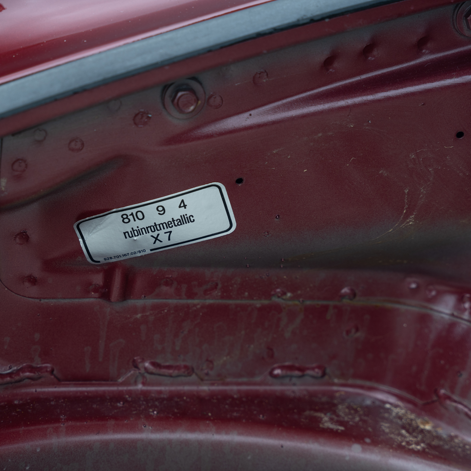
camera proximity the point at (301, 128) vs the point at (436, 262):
The point at (301, 128)
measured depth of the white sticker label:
346 mm
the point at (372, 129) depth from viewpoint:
330 mm
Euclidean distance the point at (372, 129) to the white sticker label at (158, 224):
106 mm
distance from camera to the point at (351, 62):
318 mm
